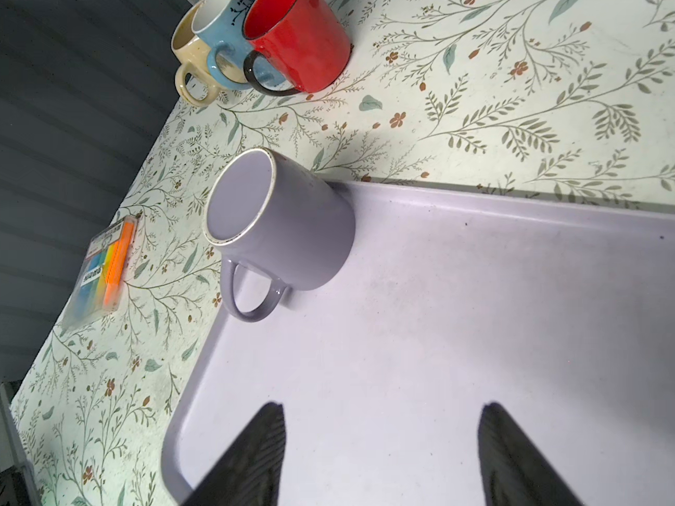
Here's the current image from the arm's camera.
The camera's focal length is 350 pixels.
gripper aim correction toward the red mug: Left: 82 mm; up: 88 mm.
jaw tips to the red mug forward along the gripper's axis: 323 mm.
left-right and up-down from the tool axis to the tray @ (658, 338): Right: 135 mm; down: 36 mm.
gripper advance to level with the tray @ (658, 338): 64 mm.
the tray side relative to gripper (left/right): Right.
